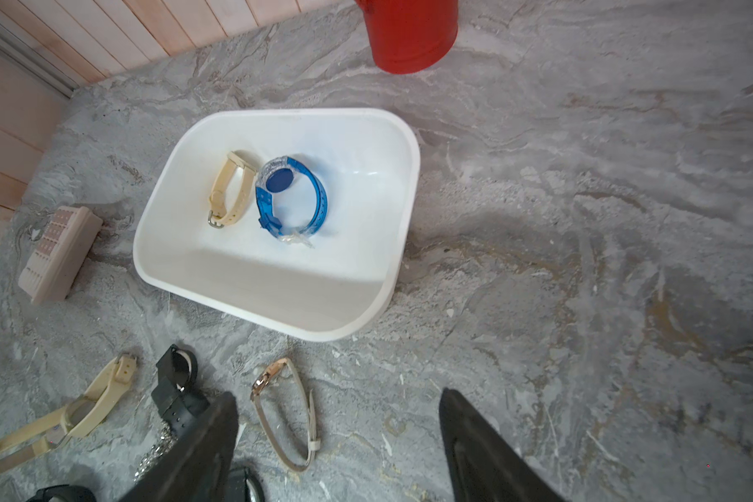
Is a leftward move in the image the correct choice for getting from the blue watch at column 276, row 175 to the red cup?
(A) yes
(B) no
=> B
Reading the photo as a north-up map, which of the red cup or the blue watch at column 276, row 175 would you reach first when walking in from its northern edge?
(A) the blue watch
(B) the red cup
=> B
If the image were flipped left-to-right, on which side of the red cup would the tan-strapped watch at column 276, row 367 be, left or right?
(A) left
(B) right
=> B
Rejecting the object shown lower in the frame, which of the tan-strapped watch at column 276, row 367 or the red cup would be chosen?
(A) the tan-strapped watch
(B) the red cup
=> B
